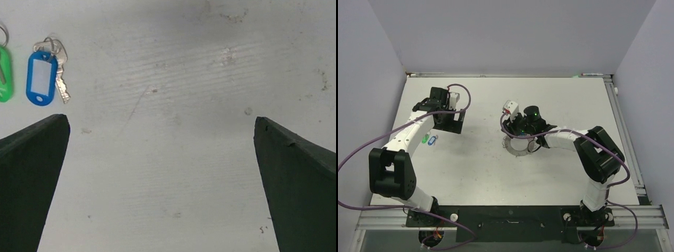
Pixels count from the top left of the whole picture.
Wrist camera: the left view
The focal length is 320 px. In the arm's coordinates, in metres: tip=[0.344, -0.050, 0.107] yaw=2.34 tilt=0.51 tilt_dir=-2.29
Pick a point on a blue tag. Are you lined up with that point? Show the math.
Blue tag: pixel (41, 76)
Going straight down, the gripper lands at: (171, 60)
Error right in the picture ≈ -0.104 m
Error up in the picture ≈ -0.014 m
Picture right, in the arm's axes = (cos(yaw), sin(yaw)) = (cos(2.34), sin(2.34)) = (-0.696, 0.718)
Picture up, in the arm's axes = (-sin(yaw), cos(yaw)) = (-0.718, -0.696)
Move = error right * picture right + error up * picture up = -0.104 * (-0.696, 0.718) + (-0.014) * (-0.718, -0.696) = (0.082, -0.065) m
New position = tip + move = (0.344, -0.050) + (0.082, -0.065) = (0.426, -0.115) m
Distance to move = sqrt(0.082^2 + (-0.065)^2) = 0.105 m
Lined up (within 0.02 m)? 0.105 >= 0.02, so no
